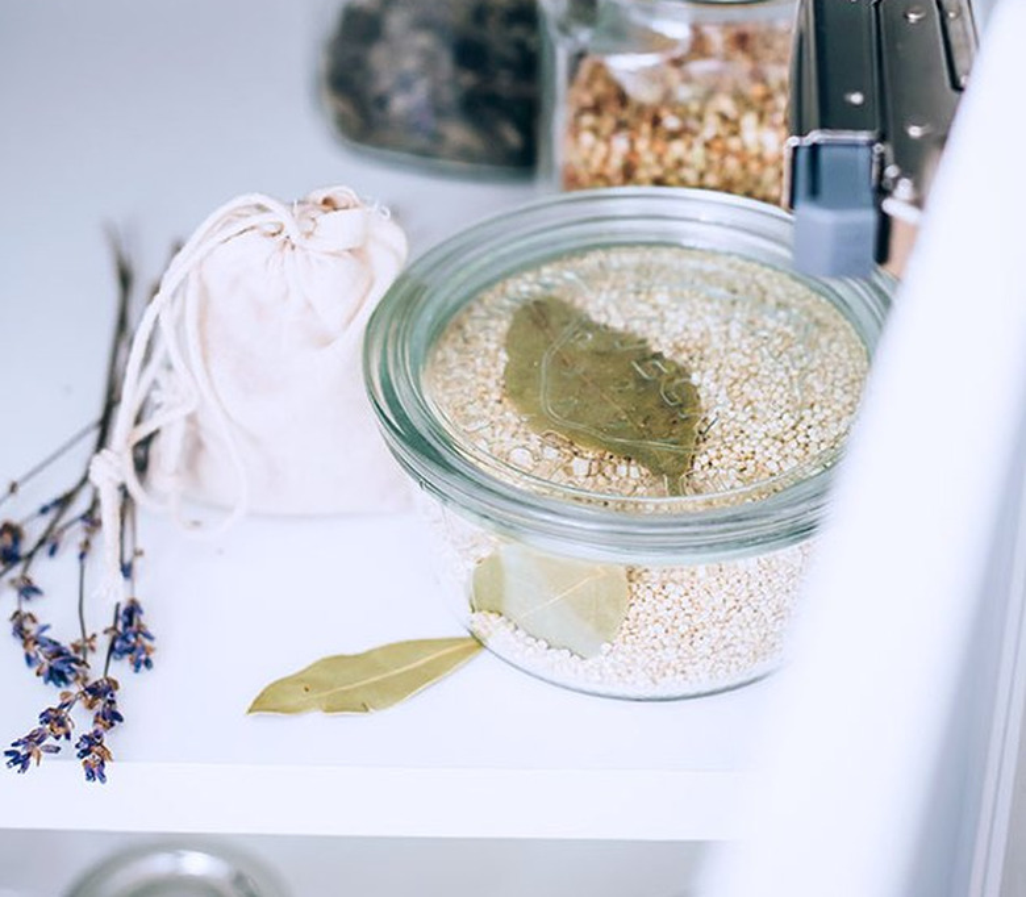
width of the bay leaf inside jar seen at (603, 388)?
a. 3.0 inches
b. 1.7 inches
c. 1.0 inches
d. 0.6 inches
c
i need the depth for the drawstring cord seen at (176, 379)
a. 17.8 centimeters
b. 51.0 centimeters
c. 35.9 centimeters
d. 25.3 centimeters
b
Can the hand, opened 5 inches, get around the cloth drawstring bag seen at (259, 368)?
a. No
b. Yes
b
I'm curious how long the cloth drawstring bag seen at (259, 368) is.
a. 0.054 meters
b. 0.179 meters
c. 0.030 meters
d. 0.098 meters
d
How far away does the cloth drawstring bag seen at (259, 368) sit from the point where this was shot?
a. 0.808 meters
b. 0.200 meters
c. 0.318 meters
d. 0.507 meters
d
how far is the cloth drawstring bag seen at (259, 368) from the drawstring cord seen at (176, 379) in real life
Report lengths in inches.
0.7 inches
